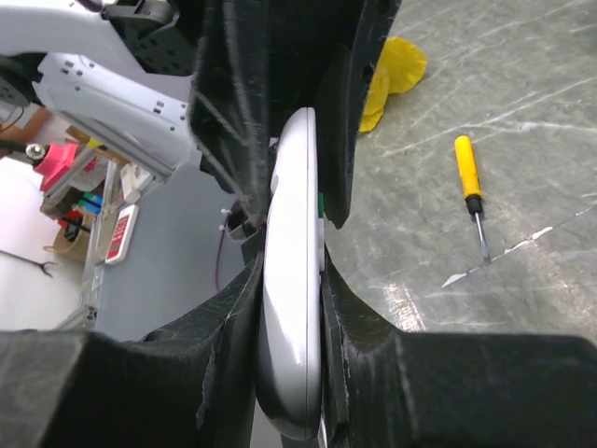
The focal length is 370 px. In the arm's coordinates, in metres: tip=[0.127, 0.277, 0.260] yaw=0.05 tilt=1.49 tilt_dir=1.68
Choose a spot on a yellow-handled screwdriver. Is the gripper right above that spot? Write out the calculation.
Yellow-handled screwdriver: at (465, 158)
Where the gripper would land: (461, 376)
Error right in the image ~ 0.058 m
Error up in the image ~ 0.211 m
Image right, in the arm's axes = (cos(yaw), sin(yaw)) = (cos(0.05), sin(0.05)) = (0.999, 0.050)
Image up, in the arm's axes = (-sin(yaw), cos(yaw)) = (-0.050, 0.999)
Move = error right * image right + error up * image up = 0.058 * (0.999, 0.050) + 0.211 * (-0.050, 0.999) = (0.047, 0.214) m
Goal = tip + move = (0.127, 0.277) + (0.047, 0.214) = (0.174, 0.491) m
Length of the move = sqrt(0.047**2 + 0.214**2) = 0.219 m
Lined up (within 0.02 m)? 0.219 >= 0.02, so no
